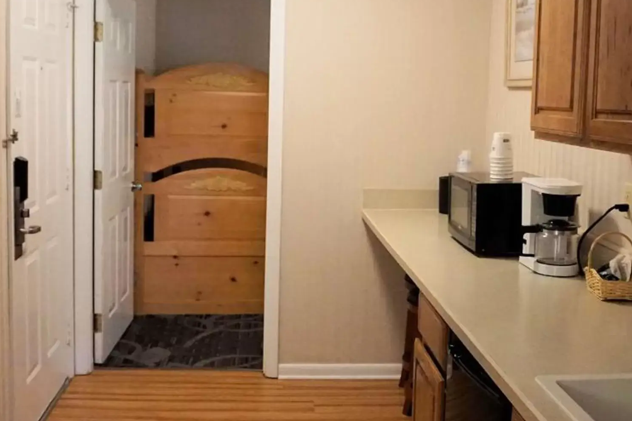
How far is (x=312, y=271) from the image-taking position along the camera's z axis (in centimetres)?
398

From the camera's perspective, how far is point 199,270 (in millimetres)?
4921

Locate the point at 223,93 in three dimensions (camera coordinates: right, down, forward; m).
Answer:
(-0.56, -0.72, 4.76)

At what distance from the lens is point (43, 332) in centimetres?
346

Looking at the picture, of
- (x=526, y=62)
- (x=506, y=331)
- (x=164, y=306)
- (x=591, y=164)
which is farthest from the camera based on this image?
(x=164, y=306)

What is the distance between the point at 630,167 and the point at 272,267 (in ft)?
6.59

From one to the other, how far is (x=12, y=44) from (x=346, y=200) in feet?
5.77

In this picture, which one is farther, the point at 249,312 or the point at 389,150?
the point at 249,312

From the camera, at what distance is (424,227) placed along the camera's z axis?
3504mm

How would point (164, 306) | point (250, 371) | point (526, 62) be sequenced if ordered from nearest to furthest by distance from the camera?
point (526, 62), point (250, 371), point (164, 306)

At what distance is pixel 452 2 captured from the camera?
12.6 ft

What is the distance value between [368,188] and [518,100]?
889mm

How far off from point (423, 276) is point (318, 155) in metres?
1.49

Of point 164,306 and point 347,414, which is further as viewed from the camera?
point 164,306

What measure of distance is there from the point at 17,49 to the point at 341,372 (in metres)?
2.23

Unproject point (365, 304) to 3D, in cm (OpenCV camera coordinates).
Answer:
(26, 49, 402)

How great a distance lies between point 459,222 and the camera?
3151 millimetres

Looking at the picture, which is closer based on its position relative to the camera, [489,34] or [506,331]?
[506,331]

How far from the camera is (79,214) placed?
12.8ft

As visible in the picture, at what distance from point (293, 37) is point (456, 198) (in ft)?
4.01

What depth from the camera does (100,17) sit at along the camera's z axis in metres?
3.85

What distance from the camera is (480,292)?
232cm

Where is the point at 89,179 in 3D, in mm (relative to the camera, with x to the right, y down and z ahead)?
(-1133, -159, 3917)
